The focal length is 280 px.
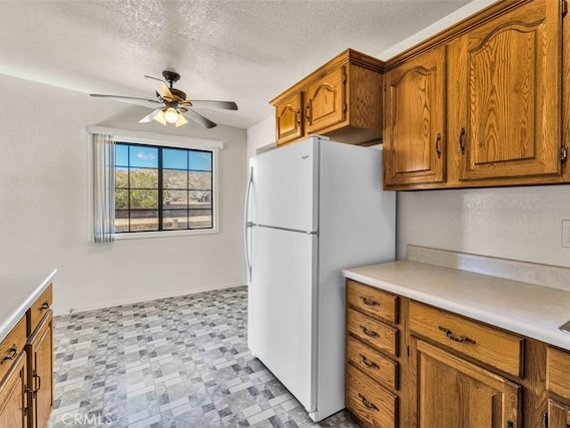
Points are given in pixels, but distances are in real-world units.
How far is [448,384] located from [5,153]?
4.17 metres

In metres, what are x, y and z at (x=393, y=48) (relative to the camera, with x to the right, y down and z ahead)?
(0.81, -1.25, 2.13)

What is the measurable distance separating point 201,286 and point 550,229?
372 centimetres

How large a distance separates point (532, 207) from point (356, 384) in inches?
52.4

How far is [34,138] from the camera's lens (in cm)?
296

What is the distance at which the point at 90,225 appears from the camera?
3228mm

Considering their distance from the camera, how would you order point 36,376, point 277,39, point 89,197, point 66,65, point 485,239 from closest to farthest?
point 36,376
point 485,239
point 277,39
point 66,65
point 89,197

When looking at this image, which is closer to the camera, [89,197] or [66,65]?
[66,65]

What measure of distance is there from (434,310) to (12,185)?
3.95 meters

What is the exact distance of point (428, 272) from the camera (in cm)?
165

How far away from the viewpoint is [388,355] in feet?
4.77

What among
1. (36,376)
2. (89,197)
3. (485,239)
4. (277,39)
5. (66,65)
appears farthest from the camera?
(89,197)

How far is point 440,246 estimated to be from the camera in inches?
72.1

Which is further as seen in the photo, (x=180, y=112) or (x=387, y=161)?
(x=180, y=112)

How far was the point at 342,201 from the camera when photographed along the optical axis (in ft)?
5.57

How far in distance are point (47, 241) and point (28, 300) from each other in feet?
8.06

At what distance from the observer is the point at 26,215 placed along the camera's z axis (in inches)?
116

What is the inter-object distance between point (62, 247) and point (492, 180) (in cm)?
397

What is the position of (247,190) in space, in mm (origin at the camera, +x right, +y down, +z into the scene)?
(-305, -188, 2272)

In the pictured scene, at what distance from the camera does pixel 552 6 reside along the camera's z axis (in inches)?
44.9

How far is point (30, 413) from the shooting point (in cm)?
118

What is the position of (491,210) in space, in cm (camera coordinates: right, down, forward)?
(115, -2, 159)

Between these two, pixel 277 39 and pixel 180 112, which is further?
pixel 180 112
